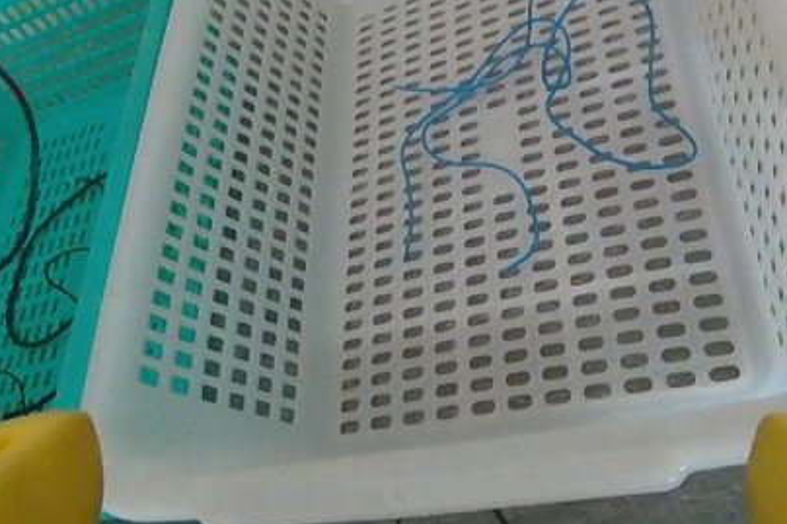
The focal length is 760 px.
How far in the gripper's pointing direction does the white basket seen at [291, 374] lie beyond the fingertips (mm)? -> Along the tool axis, the white basket seen at [291, 374] sits beyond the tool tip by 198 millimeters.
Which way, and how far, should the hand shift sideways to be centered on the white basket seen at [291, 374] (mm)? -> The lateral move that lines the hand up with the white basket seen at [291, 374] is 60 millimeters left.
